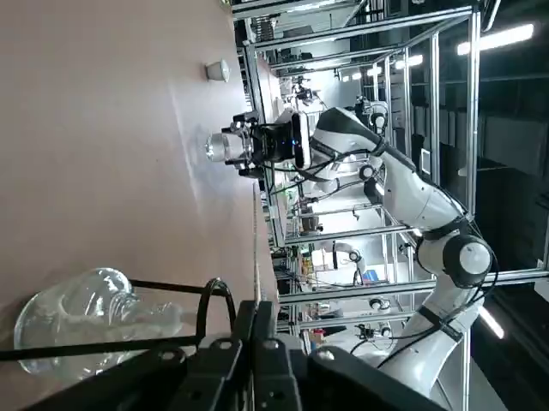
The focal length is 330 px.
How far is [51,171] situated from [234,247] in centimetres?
58.2

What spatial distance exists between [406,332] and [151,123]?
710 millimetres

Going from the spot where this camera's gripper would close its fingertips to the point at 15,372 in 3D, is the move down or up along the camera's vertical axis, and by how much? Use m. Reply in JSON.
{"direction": "down", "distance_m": 0.051}

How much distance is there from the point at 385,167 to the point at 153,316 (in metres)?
0.662

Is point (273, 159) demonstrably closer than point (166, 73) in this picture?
No

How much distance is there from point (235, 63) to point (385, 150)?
2.164 feet

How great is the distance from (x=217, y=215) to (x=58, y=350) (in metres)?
0.532

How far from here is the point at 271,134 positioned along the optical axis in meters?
0.689

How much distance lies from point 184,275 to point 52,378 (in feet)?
0.851

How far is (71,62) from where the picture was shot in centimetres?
29.7

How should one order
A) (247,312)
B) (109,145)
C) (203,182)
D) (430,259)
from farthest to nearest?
(430,259)
(203,182)
(109,145)
(247,312)

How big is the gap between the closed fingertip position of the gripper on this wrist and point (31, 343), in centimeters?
16.6

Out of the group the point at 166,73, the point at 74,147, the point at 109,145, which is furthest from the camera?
the point at 166,73

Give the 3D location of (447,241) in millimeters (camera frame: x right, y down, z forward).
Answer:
(388, 70, 751)

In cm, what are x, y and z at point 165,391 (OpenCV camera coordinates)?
(-2.7, 4.4, 7.9)

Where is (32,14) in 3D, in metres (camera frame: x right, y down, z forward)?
(-0.190, -0.153, 0.259)

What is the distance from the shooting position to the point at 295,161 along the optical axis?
2.364 ft

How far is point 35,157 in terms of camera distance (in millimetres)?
244

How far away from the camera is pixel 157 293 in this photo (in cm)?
40.2

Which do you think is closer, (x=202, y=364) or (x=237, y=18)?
(x=202, y=364)

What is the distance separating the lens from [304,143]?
0.695 meters

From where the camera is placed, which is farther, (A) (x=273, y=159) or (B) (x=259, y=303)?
(A) (x=273, y=159)

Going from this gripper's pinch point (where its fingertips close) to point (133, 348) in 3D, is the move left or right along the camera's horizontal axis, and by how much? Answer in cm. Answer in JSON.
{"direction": "left", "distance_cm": 7.1}

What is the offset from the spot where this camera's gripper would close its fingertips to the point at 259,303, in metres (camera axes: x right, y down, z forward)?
(0.001, -0.011, -0.013)

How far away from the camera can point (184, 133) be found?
0.571 meters

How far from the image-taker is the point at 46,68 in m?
0.265

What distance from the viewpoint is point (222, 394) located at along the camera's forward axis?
0.086 meters
